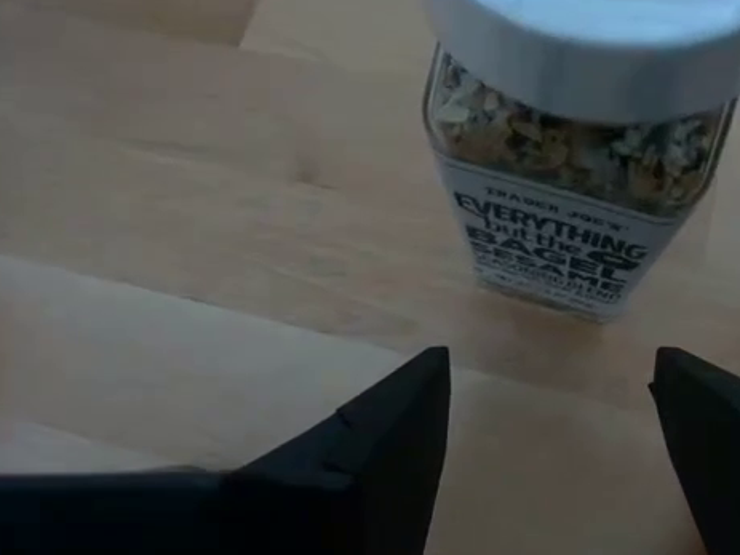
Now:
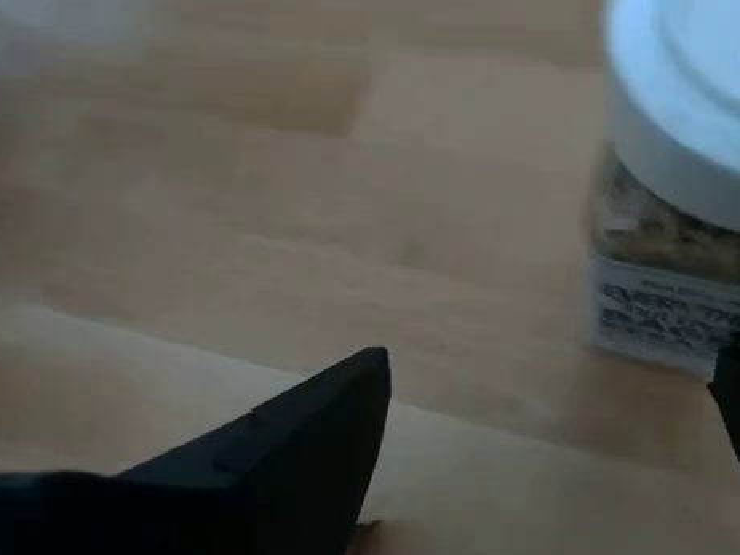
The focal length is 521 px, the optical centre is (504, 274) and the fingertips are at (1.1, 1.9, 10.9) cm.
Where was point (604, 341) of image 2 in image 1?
[480, 265]
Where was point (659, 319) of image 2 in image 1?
[519, 237]
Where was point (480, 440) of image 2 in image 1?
[381, 364]
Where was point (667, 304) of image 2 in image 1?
[520, 218]
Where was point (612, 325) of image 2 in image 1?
[482, 247]
